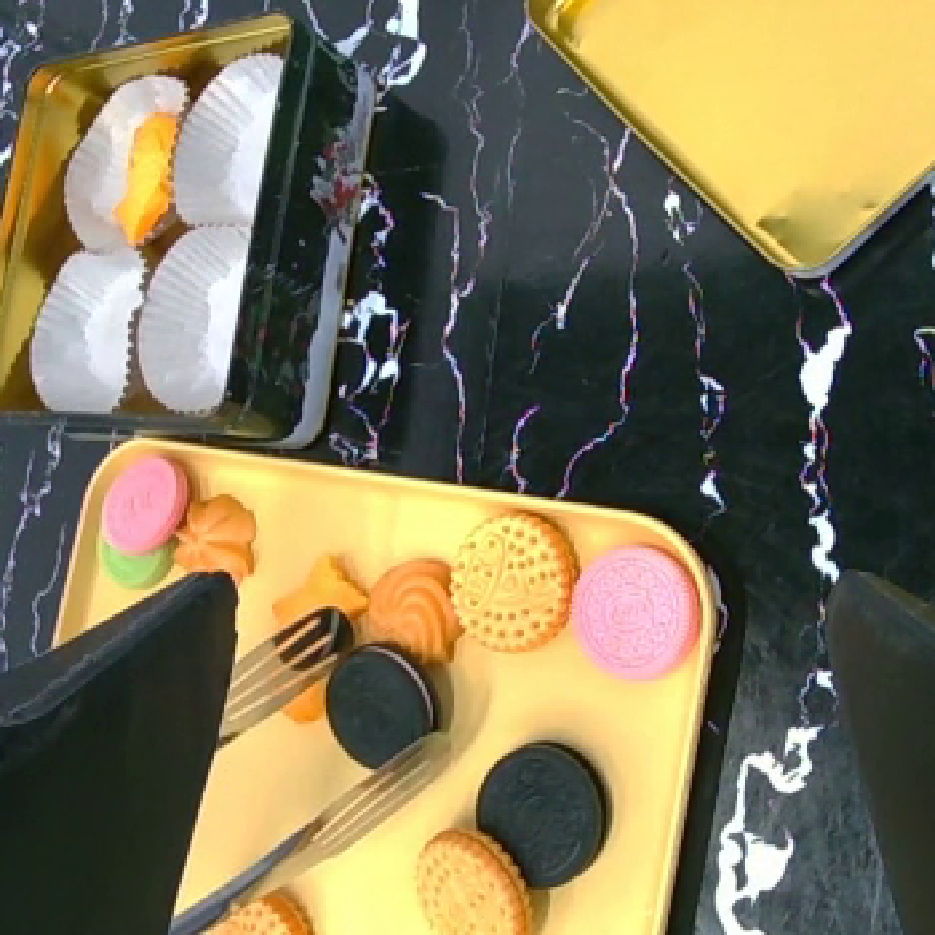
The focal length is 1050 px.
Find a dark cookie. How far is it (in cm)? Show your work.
Location: (543, 797)
Edge pixels: (502, 758), (591, 862)
Apparent size = √((591 - 502)² + (862 - 758)²) = 137 px
Actual size ≈ 4.4 cm
Distance from the camera = focal length · actual size / apparent size = 1050 · 4.4 / 137 = 33.7 cm
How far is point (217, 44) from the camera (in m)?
0.455
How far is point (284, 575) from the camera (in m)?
0.428
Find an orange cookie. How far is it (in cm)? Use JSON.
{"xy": [471, 896], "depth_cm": 34.1}
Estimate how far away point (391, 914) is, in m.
0.377
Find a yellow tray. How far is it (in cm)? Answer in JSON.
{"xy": [281, 770], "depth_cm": 41.2}
